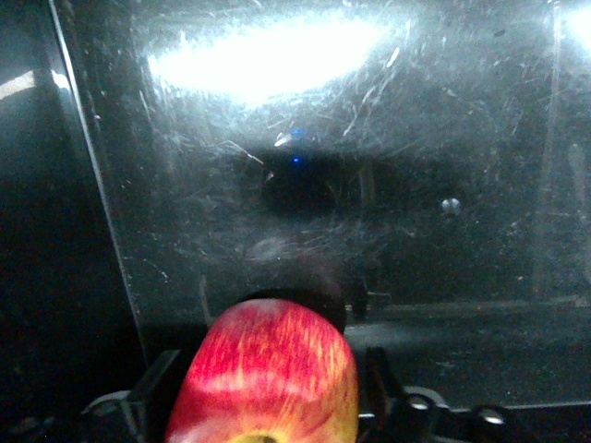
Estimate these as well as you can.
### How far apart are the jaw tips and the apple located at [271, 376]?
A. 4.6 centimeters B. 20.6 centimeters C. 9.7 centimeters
A. 4.6 centimeters

